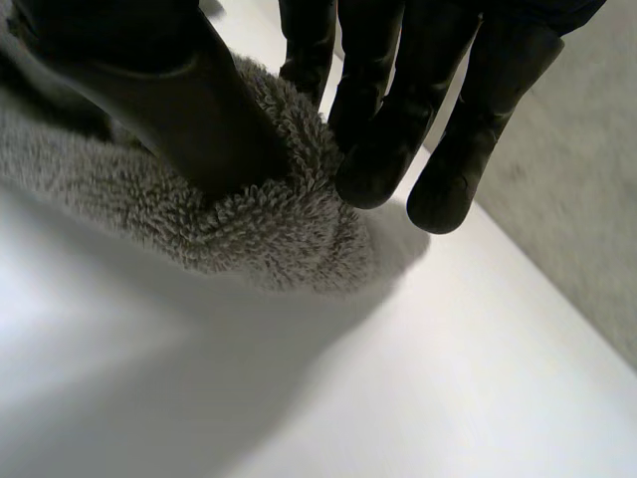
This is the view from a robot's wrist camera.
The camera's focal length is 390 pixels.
Q1. What's the camera depth reading for the surface at (302, 401)? Answer in a sentence.
A1. The surface at (302, 401) sits 0.185 m from the camera.

Q2. Tell me how far it is between the surface at (302, 401) and the surface at (513, 265). Answer in a sentence.
A2. Between the surface at (302, 401) and the surface at (513, 265), the distance is 0.440 m.

Q3. distance camera the surface at (513, 265)
Answer in a sentence.
A3. The distance from the camera to the surface at (513, 265) is 0.527 m.

Q4. how far away is the surface at (168, 394) from the camera in this shot
Answer in a sentence.
A4. Seen from the camera, the surface at (168, 394) lies at a depth of 0.153 m.

Q5. Guess how far the surface at (487, 245) is from the lens. Answer in a sentence.
A5. The photo places the surface at (487, 245) at a depth of 0.514 m.

Q6. What distance separates the surface at (276, 300) from the camera? Answer in a sentence.
A6. Relative to the camera, the surface at (276, 300) sits at a depth of 0.218 m.

Q7. At what distance from the camera does the surface at (599, 435) appear? Answer in a sentence.
A7. The camera is separated from the surface at (599, 435) by 0.336 m.

Q8. depth from camera for the surface at (543, 86)
Answer in a sentence.
A8. The surface at (543, 86) is at a depth of 0.556 m.

